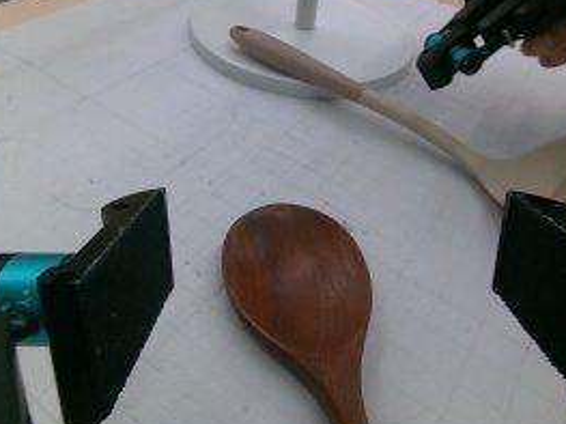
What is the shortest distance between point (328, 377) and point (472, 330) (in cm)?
8.8

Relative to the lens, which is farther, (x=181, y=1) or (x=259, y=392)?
(x=181, y=1)

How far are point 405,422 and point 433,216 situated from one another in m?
0.13

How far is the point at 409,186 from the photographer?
1.013 ft

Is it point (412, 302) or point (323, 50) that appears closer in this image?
point (412, 302)

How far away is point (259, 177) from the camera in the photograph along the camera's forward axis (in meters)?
0.30

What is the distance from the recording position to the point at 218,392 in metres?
0.21

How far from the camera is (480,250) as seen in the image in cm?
27.7

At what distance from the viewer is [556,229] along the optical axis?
0.08 metres

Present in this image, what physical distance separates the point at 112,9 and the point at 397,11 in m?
0.29

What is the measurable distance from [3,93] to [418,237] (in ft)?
1.00

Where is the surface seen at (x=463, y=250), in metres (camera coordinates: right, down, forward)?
(0.107, 0.023, 0.275)

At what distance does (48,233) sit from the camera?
0.25 m

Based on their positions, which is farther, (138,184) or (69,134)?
(69,134)

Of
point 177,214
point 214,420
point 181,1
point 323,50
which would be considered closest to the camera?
point 214,420

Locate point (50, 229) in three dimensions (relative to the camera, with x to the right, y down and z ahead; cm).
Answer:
(-12.7, 0.9, 25.6)

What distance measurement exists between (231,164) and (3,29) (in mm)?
255

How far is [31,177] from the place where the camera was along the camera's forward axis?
0.28m

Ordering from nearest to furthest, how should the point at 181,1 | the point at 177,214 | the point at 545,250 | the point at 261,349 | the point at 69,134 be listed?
the point at 545,250 → the point at 261,349 → the point at 177,214 → the point at 69,134 → the point at 181,1

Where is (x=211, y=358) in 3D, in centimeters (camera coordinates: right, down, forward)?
(-3.2, 6.7, 21.6)

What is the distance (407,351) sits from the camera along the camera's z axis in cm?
22.7

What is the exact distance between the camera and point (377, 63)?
39.2 cm

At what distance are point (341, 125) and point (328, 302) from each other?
6.28 inches
